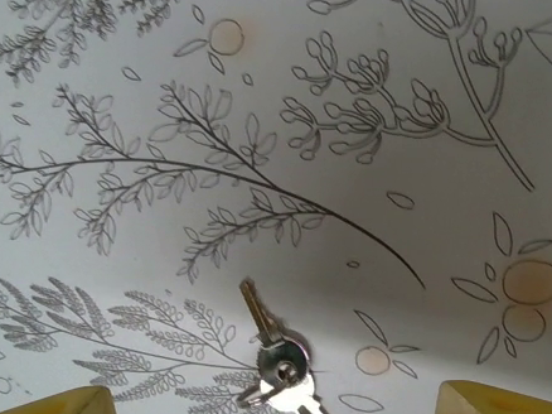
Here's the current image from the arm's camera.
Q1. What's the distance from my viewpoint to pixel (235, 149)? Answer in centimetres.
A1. 12.6 centimetres

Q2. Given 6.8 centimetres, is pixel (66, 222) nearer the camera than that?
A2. no

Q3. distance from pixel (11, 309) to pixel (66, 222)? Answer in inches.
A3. 1.4 inches

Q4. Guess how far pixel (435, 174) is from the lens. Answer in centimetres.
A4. 11.6 centimetres

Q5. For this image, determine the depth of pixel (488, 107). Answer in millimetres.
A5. 111 millimetres

